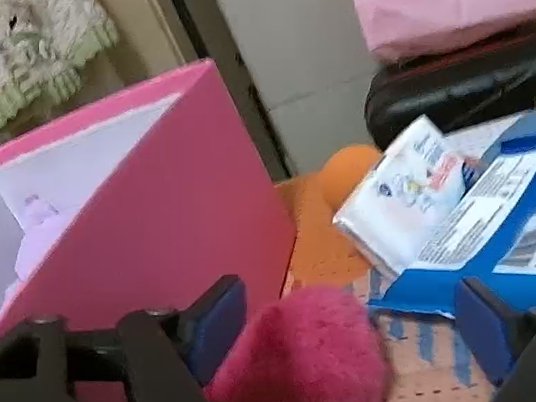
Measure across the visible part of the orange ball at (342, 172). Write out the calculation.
True size ~ 3.6 cm
Edge pixels: (323, 196), (365, 145)
Apparent size = sqrt((365 - 323)**2 + (196 - 145)**2) = 66 px
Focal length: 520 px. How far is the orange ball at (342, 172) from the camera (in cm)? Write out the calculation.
Depth = focal length * true size / apparent size = 520 * 3.6 / 66 = 28.4 cm
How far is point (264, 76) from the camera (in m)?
0.984
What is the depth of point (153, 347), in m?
0.087
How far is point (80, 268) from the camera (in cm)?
13.3
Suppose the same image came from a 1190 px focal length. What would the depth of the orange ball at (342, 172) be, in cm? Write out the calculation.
Depth = focal length * true size / apparent size = 1190 * 3.6 / 66 = 64.9 cm
